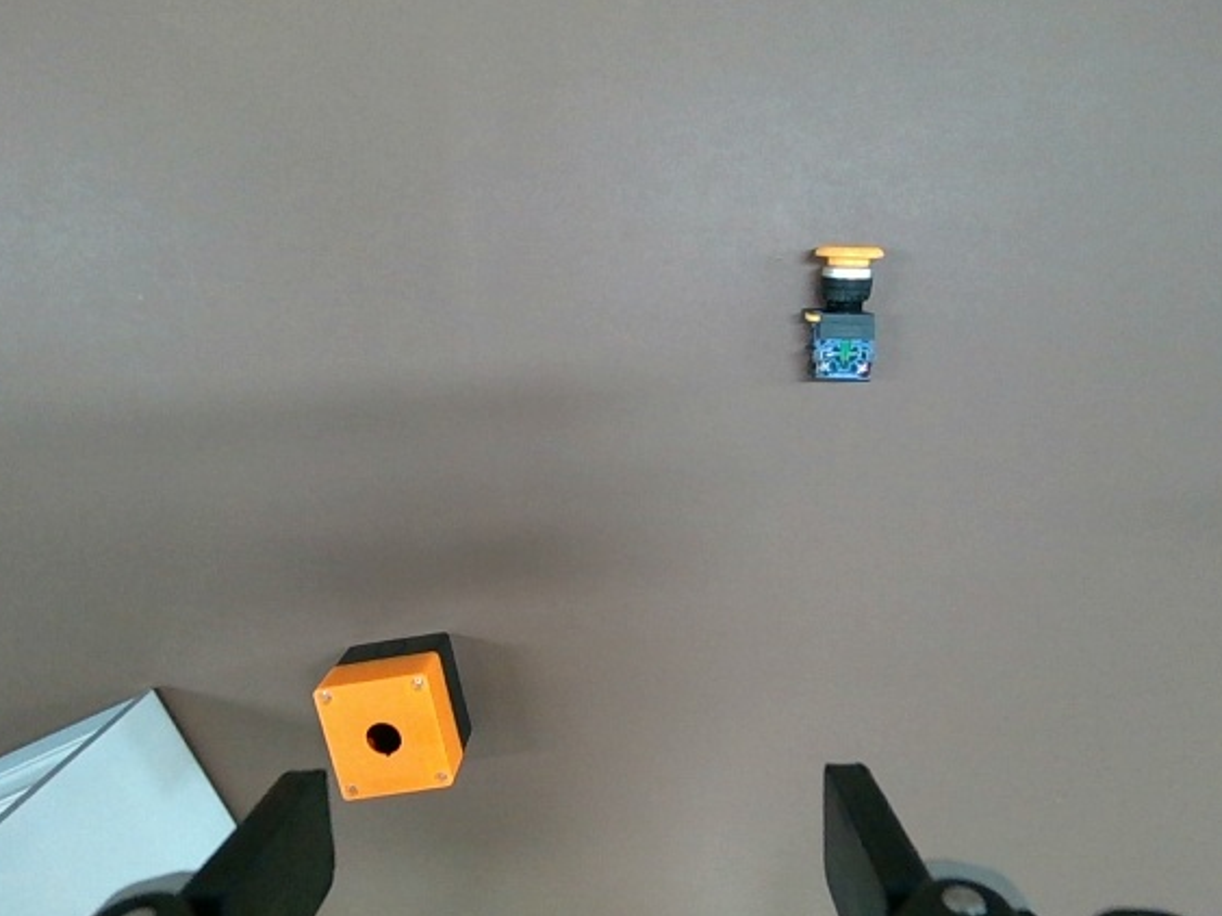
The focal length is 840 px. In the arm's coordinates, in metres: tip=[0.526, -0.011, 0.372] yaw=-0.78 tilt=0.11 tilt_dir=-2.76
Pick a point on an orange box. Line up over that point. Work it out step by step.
Orange box: at (393, 710)
Where the gripper would land: (634, 443)
Gap right in the picture: about -0.147 m
Gap up in the picture: about -0.154 m
Picture right, in the arm's axes = (cos(yaw), sin(yaw)) = (cos(-0.78), sin(-0.78)) = (0.711, -0.703)
Picture up, in the arm's axes = (-sin(yaw), cos(yaw)) = (0.703, 0.711)
Move = gap right * picture right + gap up * picture up = -0.147 * (0.711, -0.703) + (-0.154) * (0.703, 0.711) = (-0.213, -0.006) m
Target = tip + move = (0.526, -0.011) + (-0.213, -0.006) = (0.313, -0.017) m
Length of the move = sqrt((-0.213)^2 + (-0.006)^2) = 0.213 m
Already lined up (within 0.02 m)? 0.213 >= 0.02, so no
